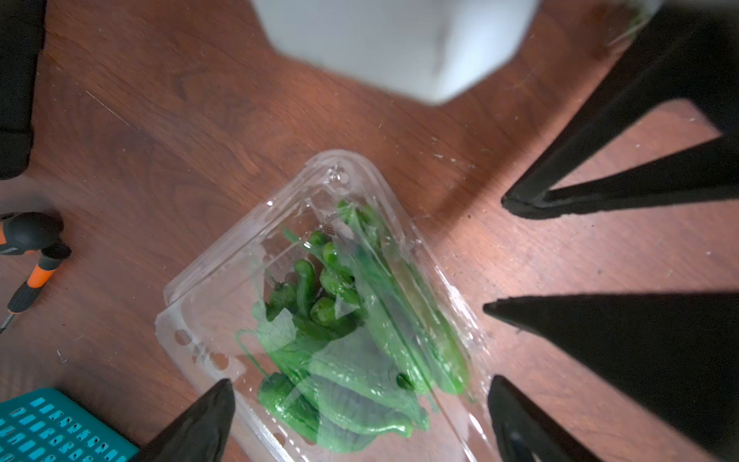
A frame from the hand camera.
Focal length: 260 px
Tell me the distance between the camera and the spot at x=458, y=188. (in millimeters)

Looks like 150 mm.

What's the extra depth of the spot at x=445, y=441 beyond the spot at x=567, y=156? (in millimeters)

The spot at x=445, y=441 sits 112 mm further back.

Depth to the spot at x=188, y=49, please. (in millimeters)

The depth is 162 mm.

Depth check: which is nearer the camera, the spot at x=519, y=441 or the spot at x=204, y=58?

That's the spot at x=519, y=441.

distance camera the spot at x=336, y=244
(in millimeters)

It's roughly 152 mm from the lens.

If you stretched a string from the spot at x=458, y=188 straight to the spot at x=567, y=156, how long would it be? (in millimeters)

Estimated: 71 mm.

